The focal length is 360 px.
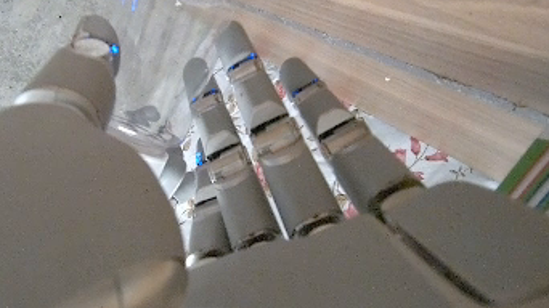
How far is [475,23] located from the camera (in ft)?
0.64

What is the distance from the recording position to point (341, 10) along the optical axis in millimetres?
270

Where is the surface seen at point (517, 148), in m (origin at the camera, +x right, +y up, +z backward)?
(0.179, 0.003, -0.332)

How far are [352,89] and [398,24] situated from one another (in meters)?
0.24

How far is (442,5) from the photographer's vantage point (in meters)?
0.20

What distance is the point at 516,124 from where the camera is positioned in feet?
0.94

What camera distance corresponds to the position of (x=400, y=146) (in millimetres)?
559

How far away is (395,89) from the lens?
1.224 ft

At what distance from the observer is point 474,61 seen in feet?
0.77

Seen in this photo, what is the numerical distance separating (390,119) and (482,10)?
346mm

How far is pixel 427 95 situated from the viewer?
13.28 inches

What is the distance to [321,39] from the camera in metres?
0.36

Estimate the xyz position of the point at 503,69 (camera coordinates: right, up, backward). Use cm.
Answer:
(11.4, 4.0, -22.4)

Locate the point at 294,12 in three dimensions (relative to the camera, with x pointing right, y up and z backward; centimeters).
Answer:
(1.4, 11.5, -33.1)

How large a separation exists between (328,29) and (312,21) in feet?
0.05
